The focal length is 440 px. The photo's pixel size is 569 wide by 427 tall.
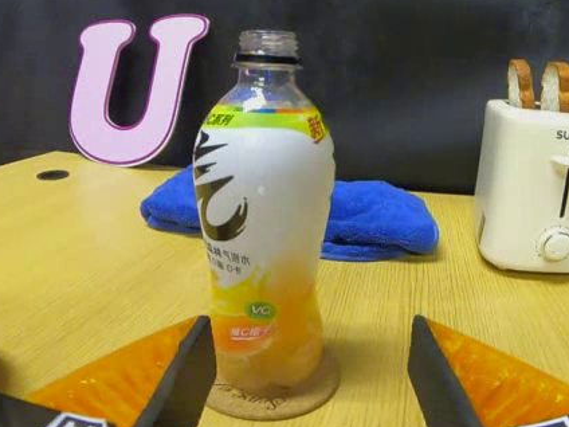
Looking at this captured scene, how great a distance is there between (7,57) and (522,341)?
107.7 cm

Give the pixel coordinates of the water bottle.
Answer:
[265, 218]

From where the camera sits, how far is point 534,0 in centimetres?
47.8

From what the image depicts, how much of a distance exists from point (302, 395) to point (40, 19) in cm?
97.7

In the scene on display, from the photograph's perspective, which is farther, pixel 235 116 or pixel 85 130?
pixel 85 130

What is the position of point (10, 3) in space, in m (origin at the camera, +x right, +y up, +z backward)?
(-0.658, 0.502, -0.731)

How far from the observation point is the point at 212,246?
0.21 meters

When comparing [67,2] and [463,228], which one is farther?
[67,2]

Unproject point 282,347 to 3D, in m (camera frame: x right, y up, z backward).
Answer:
(-0.002, -0.086, -0.232)

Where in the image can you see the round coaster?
[275,406]

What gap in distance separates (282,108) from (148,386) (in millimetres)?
138

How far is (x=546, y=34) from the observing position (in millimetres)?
497

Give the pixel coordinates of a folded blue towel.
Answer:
[353, 212]

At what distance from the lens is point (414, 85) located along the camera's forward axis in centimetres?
59.9

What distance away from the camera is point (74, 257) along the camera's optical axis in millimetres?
408

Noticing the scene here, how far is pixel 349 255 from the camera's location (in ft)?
1.43

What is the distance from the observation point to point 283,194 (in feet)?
0.63

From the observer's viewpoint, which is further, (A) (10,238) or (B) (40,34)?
(B) (40,34)

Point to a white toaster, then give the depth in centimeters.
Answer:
[548,181], 34.4 centimeters

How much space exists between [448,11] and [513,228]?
0.38 metres

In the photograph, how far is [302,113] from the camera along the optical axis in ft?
0.62
